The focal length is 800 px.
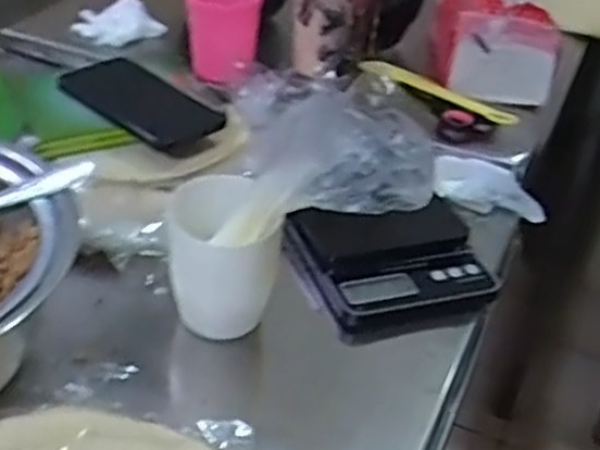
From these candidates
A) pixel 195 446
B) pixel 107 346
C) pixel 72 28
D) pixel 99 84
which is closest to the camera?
pixel 195 446

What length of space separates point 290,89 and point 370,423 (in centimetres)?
37.6

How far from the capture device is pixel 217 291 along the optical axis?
0.522m

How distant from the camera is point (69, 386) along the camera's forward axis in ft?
1.638

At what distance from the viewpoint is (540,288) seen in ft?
5.014

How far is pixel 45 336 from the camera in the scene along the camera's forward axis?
0.530 m

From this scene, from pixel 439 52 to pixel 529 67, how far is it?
12.6cm

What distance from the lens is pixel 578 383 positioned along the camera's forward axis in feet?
5.259

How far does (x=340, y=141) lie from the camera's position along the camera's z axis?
0.469 meters

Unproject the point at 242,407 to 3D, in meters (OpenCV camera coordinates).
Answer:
(-0.036, 0.115, 0.503)

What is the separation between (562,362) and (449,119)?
99.0 cm

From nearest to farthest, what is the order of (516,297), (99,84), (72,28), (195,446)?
(195,446) < (99,84) < (72,28) < (516,297)

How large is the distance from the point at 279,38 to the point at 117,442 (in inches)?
25.44

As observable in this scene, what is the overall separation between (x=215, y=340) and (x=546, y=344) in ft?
3.823

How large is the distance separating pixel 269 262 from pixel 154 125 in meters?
0.272

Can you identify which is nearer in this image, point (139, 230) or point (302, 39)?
point (139, 230)

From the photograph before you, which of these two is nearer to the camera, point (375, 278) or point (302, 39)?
point (375, 278)

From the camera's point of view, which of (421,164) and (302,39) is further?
(302,39)

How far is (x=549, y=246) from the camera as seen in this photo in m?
1.458

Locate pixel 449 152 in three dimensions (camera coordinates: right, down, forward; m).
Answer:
(0.133, -0.065, 0.723)

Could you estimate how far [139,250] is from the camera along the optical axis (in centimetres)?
59.1

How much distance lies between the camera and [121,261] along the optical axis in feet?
1.923

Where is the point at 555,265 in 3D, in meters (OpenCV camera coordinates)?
(0.469, 0.075, 1.496)
